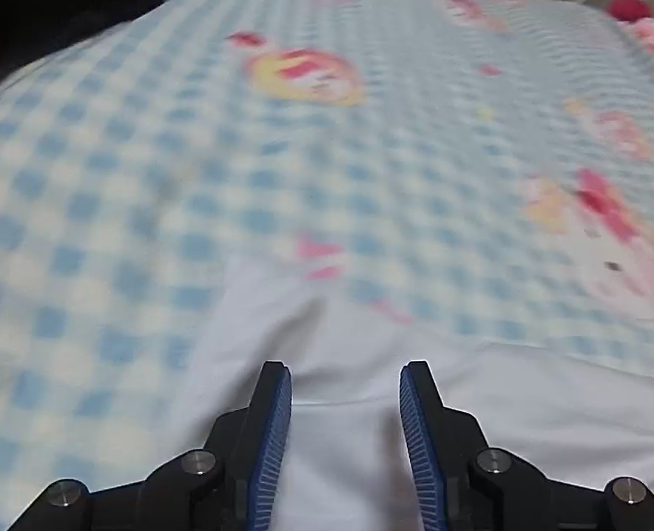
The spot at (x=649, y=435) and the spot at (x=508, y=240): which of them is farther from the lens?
It's the spot at (x=508, y=240).
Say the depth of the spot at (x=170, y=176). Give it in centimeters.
21.3cm, roughly.
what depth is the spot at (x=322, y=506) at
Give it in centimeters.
It's 12.1cm away.
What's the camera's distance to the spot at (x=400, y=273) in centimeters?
Somewhere near 23.3cm.
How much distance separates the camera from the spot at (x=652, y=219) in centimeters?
Somewhere near 43.1cm.
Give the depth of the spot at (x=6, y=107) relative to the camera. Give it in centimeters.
Depth: 19.2cm.
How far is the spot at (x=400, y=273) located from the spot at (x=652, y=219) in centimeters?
It comes to 39.8cm.
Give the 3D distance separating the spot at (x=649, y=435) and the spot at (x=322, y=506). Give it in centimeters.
That's roughly 15.9cm.
